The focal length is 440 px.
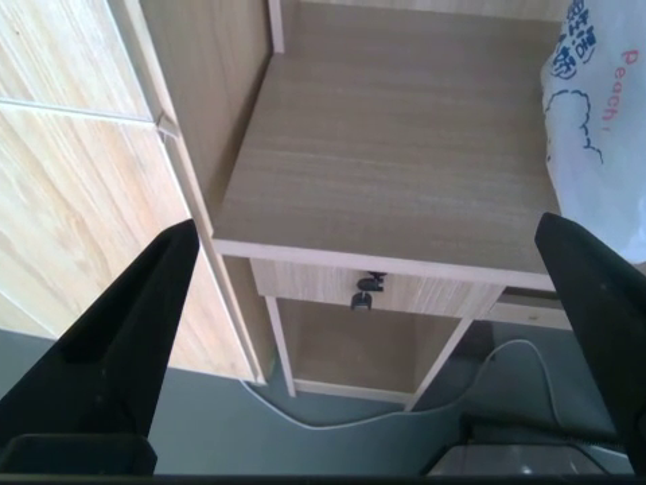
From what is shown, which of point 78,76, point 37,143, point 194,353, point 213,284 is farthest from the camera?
point 194,353

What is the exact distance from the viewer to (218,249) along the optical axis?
452 mm

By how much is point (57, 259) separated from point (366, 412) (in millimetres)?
707

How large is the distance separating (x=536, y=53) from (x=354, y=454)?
0.83 m

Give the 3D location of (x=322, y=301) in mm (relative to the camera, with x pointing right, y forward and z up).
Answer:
(-3, 542, -72)

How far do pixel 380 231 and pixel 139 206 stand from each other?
25.8 centimetres

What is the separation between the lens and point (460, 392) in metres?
1.03

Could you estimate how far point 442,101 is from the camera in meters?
0.57

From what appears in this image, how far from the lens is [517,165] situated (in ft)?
1.67

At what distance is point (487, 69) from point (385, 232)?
0.32 meters

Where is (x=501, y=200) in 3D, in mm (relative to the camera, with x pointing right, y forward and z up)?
(188, 478, 44)

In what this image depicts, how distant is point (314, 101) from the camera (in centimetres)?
56.1

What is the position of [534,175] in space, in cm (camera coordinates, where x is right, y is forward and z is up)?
(23.4, 49.9, 7.3)

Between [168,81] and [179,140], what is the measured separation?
2.32 inches

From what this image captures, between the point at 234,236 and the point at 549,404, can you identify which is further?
the point at 549,404

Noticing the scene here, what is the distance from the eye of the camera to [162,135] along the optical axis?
39.1 centimetres

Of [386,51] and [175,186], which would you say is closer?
[175,186]

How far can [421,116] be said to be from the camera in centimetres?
55.0

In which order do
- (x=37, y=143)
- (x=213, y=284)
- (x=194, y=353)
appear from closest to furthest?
(x=37, y=143) < (x=213, y=284) < (x=194, y=353)

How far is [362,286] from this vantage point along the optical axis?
47.1cm

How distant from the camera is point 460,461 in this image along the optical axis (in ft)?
3.12

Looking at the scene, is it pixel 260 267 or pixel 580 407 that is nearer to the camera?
pixel 260 267

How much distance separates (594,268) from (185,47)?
1.243 ft
